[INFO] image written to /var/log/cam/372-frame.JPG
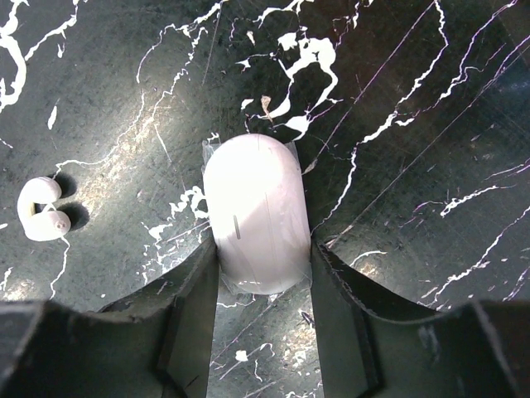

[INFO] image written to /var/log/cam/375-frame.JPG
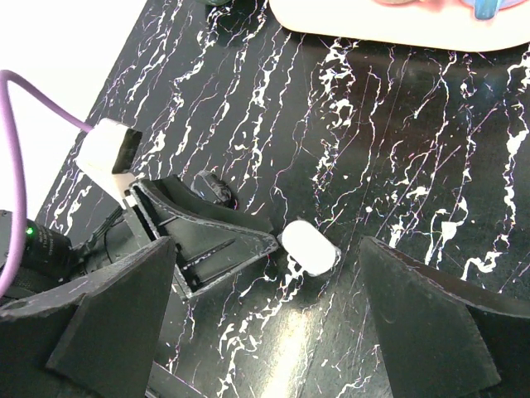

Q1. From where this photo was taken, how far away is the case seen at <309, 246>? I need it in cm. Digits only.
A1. 35.1

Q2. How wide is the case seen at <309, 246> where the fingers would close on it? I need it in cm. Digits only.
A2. 4.1

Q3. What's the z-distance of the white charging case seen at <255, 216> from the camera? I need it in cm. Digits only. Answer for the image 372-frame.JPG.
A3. 12.9

